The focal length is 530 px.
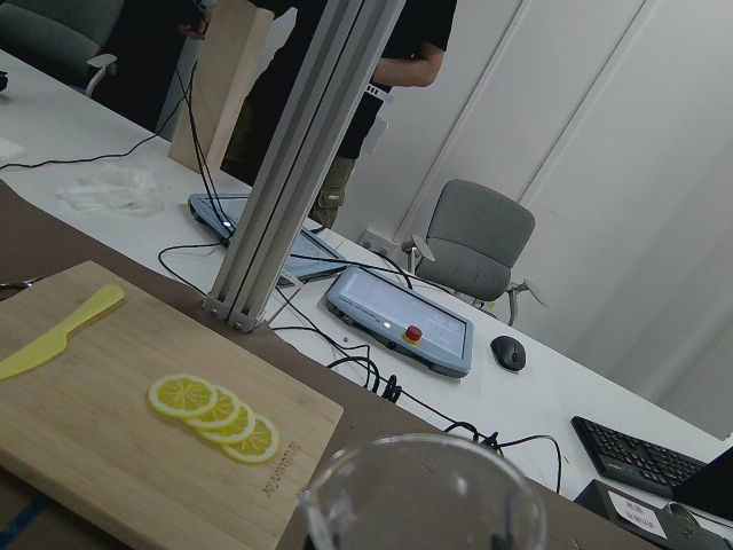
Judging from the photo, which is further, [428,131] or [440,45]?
[428,131]

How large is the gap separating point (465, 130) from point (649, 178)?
80.8 cm

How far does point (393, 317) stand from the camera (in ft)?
3.279

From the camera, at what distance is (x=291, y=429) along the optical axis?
0.507 m

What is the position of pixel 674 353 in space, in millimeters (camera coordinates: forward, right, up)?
(2280, 1320, -346)

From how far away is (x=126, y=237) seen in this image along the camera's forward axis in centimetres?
88.5

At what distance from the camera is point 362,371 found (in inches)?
33.11

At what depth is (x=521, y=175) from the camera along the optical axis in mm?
2354

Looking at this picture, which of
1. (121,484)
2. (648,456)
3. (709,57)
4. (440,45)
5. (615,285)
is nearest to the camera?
(121,484)

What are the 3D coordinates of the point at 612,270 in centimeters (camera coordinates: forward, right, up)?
(242.0, 111.6, 1.0)

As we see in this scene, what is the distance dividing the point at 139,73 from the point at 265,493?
2.370 meters

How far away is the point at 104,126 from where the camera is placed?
1.238 meters

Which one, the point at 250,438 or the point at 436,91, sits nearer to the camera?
the point at 250,438

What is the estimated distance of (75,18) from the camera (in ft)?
7.336

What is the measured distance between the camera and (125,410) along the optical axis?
44.0 cm

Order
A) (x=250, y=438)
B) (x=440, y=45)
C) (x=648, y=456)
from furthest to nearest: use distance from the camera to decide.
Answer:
1. (x=440, y=45)
2. (x=648, y=456)
3. (x=250, y=438)

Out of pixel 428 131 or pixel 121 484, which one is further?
pixel 428 131

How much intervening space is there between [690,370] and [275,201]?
2.203 meters

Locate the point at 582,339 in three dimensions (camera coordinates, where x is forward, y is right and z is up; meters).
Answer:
(2.555, 1.035, -0.321)

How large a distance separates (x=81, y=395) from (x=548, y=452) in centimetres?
74.2

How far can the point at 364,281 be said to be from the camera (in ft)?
3.540

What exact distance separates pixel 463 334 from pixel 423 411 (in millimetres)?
281

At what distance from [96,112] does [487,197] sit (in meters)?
1.349
